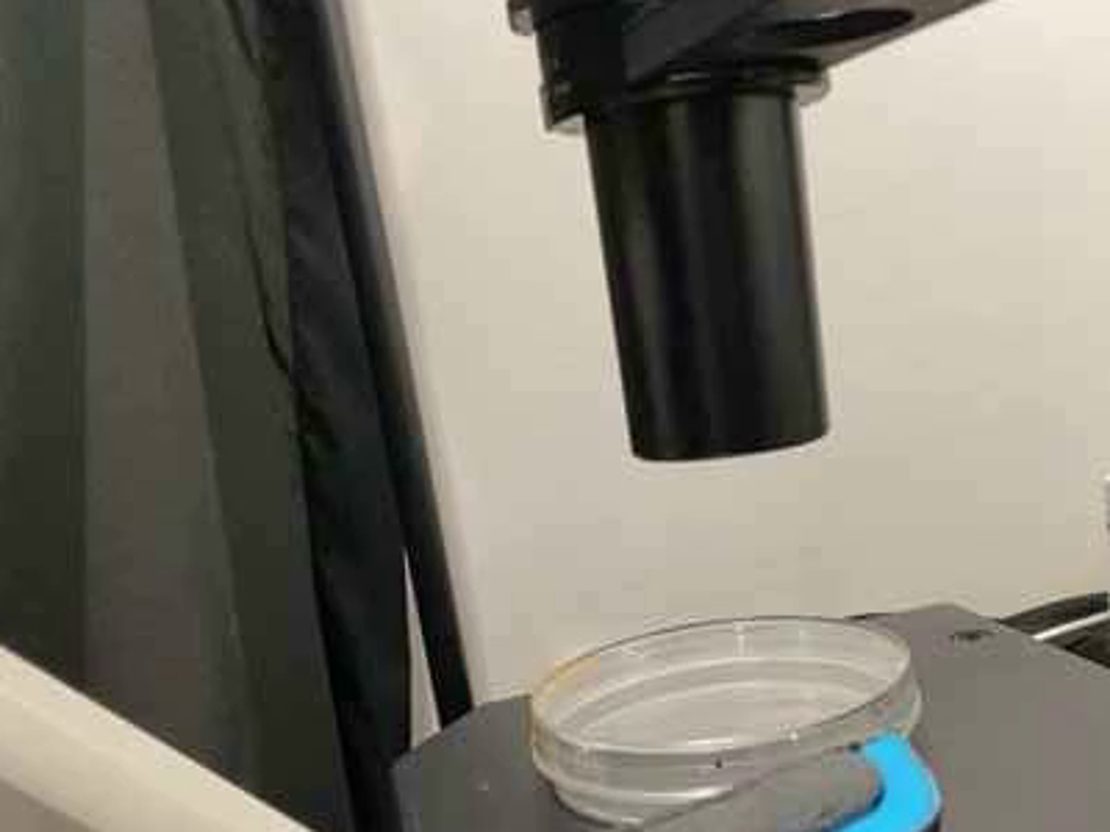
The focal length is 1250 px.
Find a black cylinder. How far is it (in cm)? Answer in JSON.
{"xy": [692, 167], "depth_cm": 24.7}
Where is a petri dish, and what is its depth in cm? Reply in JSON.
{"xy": [661, 722], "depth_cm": 29.1}
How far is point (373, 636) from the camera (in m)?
0.990
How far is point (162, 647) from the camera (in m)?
0.833
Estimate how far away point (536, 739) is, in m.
0.288
